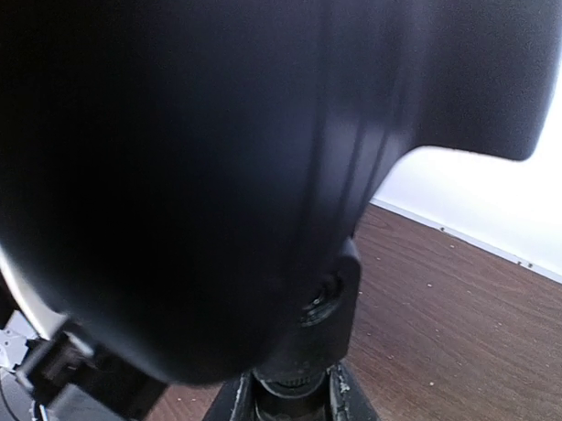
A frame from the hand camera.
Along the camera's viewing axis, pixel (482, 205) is 0.504 m out.
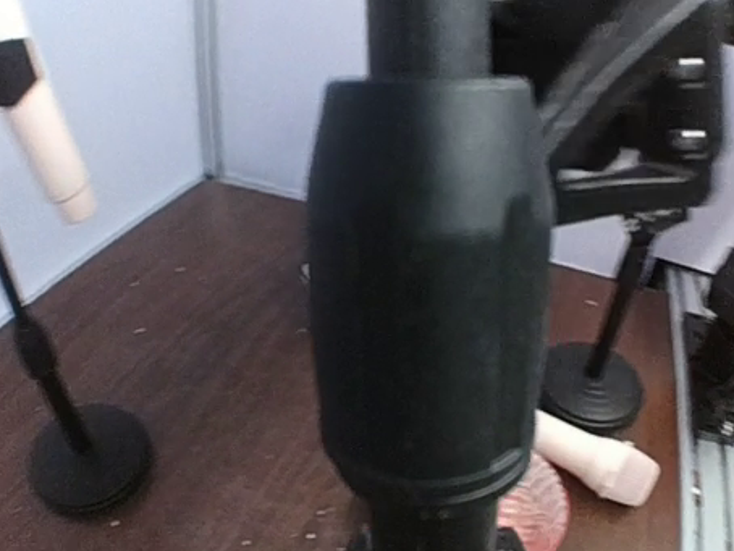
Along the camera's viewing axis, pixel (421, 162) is 0.043 m out.
